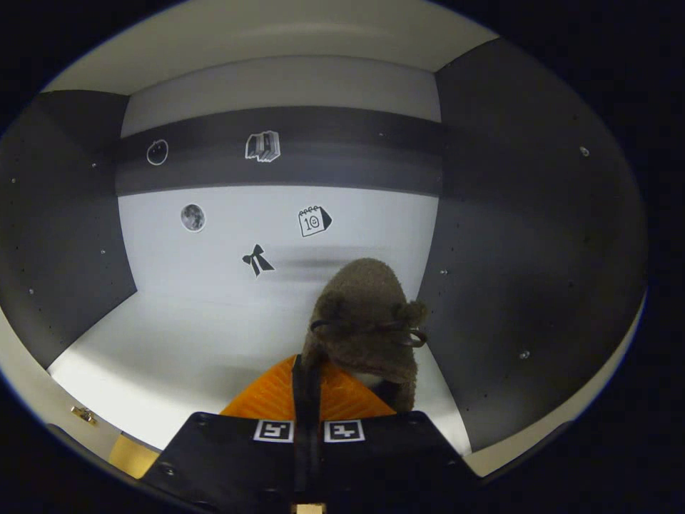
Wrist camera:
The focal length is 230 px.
measured distance the surface at (191,216) to the surface at (432,145)	34.0 centimetres
range the surface at (197,254) to the surface at (439,301)	33.7 centimetres
farther one between the surface at (485,230) and the surface at (197,254)	the surface at (197,254)
viewer distance to the surface at (191,216)	25.7 centimetres
depth reading for the surface at (432,145)	24.9 centimetres
camera-to-surface at (412,240) distance	29.9 centimetres
sensor-to-surface at (439,301) distance	26.6 centimetres
the surface at (452,315) depth value	23.0 centimetres
